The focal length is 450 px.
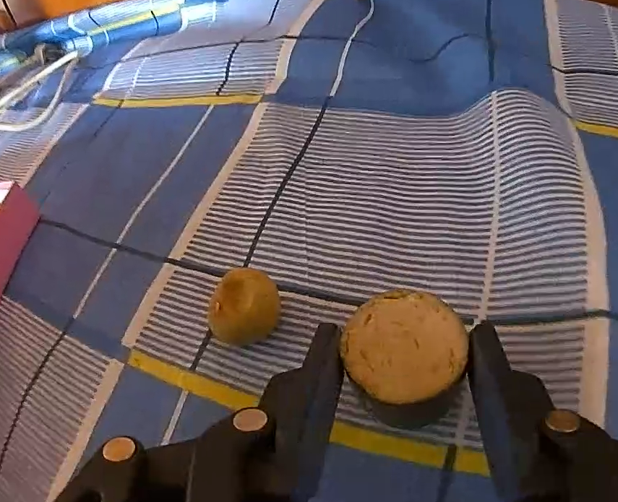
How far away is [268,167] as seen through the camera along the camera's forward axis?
0.215m

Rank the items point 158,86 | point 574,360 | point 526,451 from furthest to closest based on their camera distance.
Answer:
point 158,86 > point 574,360 > point 526,451

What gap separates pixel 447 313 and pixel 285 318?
0.065m

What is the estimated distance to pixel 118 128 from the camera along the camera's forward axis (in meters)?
0.282

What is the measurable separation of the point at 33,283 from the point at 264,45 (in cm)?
19.9

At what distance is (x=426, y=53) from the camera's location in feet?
0.749

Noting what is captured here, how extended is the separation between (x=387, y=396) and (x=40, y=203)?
0.256 m

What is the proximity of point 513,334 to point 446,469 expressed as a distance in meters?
0.049

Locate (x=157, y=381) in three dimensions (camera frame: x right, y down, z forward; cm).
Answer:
(-6.0, 5.0, 16.0)

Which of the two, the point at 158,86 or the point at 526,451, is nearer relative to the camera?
the point at 526,451

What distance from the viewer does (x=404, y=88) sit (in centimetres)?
22.2

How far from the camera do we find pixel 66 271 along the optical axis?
210mm

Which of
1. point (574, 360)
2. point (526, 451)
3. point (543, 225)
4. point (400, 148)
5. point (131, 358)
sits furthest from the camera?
point (400, 148)

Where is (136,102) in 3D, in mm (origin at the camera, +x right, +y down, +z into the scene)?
(-130, -103, 295)

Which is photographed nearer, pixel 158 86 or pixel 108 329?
pixel 108 329

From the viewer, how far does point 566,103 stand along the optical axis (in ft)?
0.607

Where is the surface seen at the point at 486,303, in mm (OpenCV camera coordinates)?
(60, 19, 143)

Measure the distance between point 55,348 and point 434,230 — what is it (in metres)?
0.179

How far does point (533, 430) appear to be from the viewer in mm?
74

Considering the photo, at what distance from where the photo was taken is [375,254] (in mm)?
168

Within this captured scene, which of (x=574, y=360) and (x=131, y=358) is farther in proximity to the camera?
(x=131, y=358)

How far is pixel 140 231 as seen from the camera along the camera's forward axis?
21.3 centimetres

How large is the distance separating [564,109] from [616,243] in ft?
0.289
